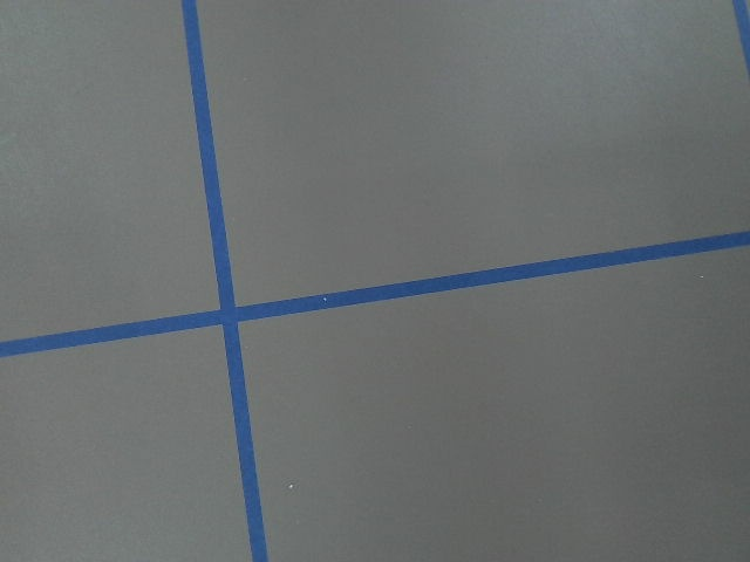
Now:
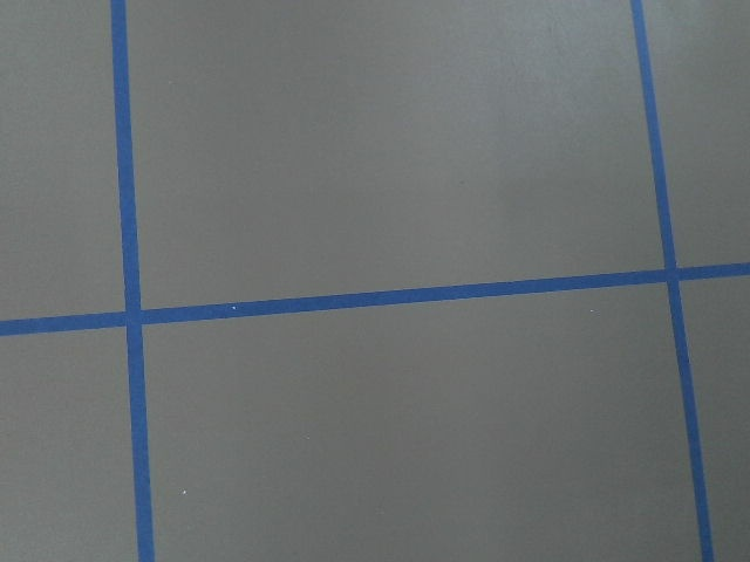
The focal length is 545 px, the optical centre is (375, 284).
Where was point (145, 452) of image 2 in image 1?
[250, 448]
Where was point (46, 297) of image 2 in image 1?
[144, 301]
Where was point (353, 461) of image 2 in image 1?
[457, 449]
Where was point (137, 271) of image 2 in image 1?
[229, 269]
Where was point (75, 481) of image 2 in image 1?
[186, 479]
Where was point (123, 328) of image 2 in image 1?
[220, 326]
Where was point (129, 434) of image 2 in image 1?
[233, 431]
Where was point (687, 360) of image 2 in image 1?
out of view
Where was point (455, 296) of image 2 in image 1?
[551, 272]
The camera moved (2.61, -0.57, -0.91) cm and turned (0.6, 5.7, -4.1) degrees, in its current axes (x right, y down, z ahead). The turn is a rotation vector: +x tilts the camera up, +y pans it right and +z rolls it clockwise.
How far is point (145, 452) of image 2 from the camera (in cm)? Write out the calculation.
In image 1: (250, 448)
Lens distortion: small
With the camera's turn undone = (250, 448) rotated by (-0.6, -5.7, 4.1) degrees = (179, 448)
Disparity in x = 179 - 145 = 34 px
Pixels from centre = 179 - 375 = -196 px
Depth = (focal length · move right - pixels from centre · move ahead) / disparity = (545 · 2.61 - (-196) · (-0.91)) / 34 = (1422.45 - 178.36) / 34 = 1244.09 / 34 = 36.6 cm
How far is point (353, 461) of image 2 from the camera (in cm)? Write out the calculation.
In image 1: (457, 449)
Lens distortion: small
With the camera's turn undone = (457, 449) rotated by (-0.6, -5.7, 4.1) degrees = (390, 457)
Disparity in x = 390 - 353 = 37 px
Pixels from centre = 390 - 375 = 15 px
Depth = (focal length · move right - pixels from centre · move ahead) / disparity = (545 · 2.61 - 15 · (-0.91)) / 37 = (1422.45 - (-13.65)) / 37 = 1436.1 / 37 = 38.8 cm
